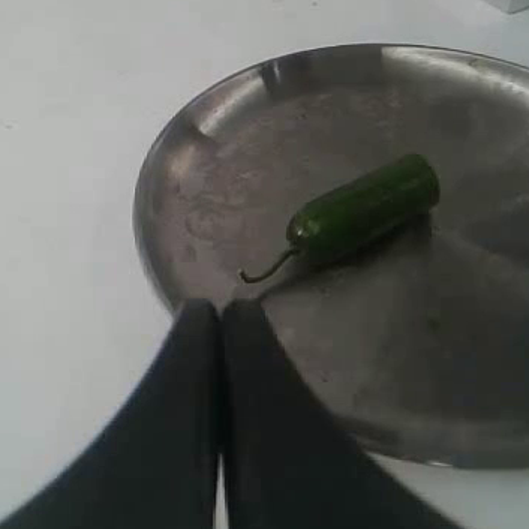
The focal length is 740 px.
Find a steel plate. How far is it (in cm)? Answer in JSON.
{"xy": [510, 333], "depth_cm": 28.2}
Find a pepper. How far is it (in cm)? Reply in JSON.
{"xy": [351, 216], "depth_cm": 30.8}
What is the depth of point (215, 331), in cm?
10.3
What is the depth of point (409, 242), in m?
0.32
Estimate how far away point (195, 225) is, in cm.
33.3
